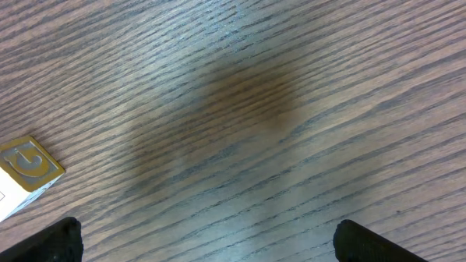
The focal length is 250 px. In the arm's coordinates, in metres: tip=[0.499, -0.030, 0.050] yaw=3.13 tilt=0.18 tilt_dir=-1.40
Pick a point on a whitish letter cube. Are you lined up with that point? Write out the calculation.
Whitish letter cube: pixel (12, 171)
Spot straight below the gripper: (217, 176)
Offset right in the image ~ -0.099 m
Offset up in the image ~ 0.011 m
Image right, in the arm's axes = (cos(yaw), sin(yaw)) = (cos(3.13), sin(3.13)) = (-1.000, 0.012)
Image up, in the arm's axes = (-sin(yaw), cos(yaw)) = (-0.012, -1.000)
Move = offset right * image right + offset up * image up = -0.099 * (-1.000, 0.012) + 0.011 * (-0.012, -1.000) = (0.099, -0.012) m
New position = tip + move = (0.499, -0.030) + (0.099, -0.012) = (0.598, -0.042) m
Length of the move = sqrt(0.099**2 + (-0.012)**2) = 0.100 m
Lined up (within 0.02 m)? 0.100 >= 0.02, so no
